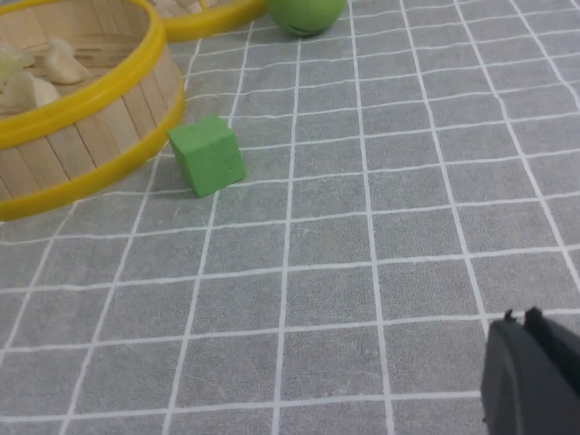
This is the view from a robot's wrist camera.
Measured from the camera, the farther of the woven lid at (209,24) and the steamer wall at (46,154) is the woven lid.
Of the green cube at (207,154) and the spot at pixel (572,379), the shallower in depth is the spot at pixel (572,379).
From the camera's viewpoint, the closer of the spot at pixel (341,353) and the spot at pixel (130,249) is the spot at pixel (341,353).
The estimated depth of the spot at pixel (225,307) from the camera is 28.7 centimetres.
